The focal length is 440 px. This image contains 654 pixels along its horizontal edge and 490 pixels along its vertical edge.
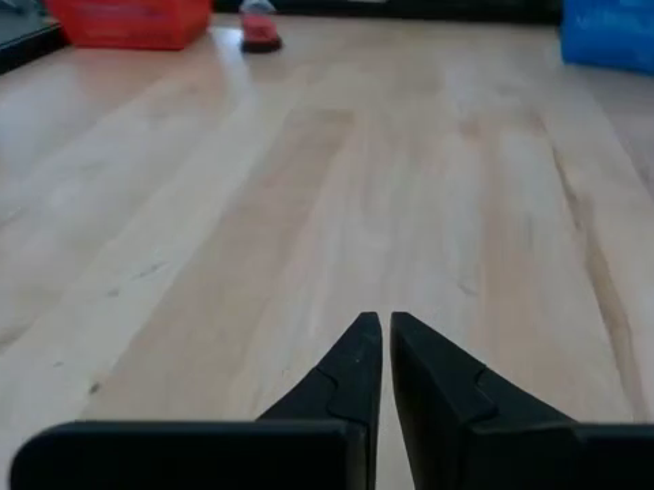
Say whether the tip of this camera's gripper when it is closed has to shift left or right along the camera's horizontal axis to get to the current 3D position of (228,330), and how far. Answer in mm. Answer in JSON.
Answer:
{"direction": "left", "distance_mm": 53}

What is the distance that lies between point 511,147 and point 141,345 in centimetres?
25.1

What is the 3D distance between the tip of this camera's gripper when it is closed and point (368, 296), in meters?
0.083

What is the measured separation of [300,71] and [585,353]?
34.4 centimetres

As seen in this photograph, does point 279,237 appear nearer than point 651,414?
No

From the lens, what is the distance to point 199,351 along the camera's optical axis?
0.172 m

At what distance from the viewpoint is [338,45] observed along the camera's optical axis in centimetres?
46.9

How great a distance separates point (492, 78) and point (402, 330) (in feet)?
1.200

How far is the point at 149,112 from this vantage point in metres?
0.351

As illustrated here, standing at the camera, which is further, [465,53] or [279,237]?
[465,53]

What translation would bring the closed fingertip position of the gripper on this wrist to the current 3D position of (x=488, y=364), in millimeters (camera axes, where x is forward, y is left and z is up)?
(54, -47, -25)

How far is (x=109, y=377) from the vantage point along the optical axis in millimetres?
165

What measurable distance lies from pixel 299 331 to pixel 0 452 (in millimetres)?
106

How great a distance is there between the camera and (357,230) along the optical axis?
8.99 inches

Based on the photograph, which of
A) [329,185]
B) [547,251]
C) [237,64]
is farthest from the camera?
[237,64]

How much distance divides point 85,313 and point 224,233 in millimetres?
73

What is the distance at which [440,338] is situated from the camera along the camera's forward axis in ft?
0.288

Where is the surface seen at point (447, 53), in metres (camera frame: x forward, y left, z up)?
(0.442, -0.122, 0.193)

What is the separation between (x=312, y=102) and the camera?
0.357m

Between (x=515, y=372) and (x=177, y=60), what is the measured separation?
0.428 m

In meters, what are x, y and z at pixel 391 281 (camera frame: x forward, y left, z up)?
(0.199, -0.029, -0.016)

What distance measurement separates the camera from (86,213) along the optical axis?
9.76 inches

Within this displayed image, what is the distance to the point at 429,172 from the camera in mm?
271

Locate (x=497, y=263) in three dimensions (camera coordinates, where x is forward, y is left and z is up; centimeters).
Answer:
(20.6, -8.1, -0.9)

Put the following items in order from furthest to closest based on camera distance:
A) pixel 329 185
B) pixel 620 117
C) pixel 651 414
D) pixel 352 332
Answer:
1. pixel 620 117
2. pixel 329 185
3. pixel 651 414
4. pixel 352 332

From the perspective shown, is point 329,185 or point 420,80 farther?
point 420,80

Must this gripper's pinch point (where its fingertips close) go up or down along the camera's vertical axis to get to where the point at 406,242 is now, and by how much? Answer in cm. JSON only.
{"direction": "up", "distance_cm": 2.1}
